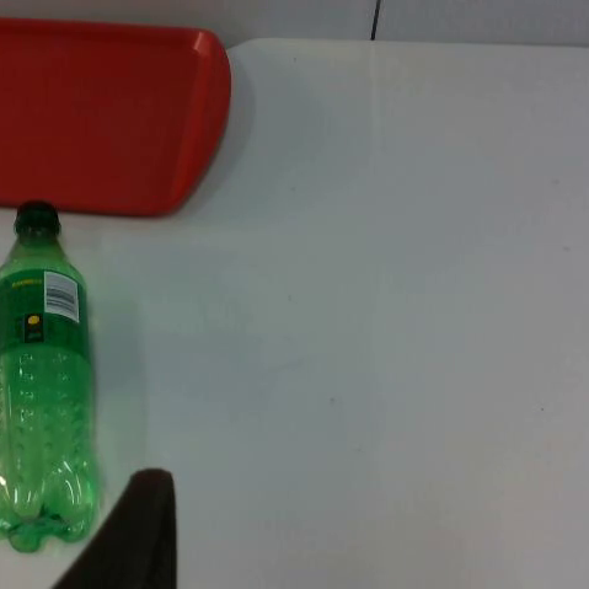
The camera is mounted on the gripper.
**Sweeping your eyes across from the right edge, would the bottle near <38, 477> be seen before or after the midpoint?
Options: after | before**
after

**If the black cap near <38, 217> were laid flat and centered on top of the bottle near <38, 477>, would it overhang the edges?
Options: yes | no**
no

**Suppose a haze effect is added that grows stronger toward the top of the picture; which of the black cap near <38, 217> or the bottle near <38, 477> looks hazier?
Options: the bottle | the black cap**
the black cap

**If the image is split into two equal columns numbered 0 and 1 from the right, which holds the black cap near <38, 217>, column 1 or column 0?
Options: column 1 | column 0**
column 1

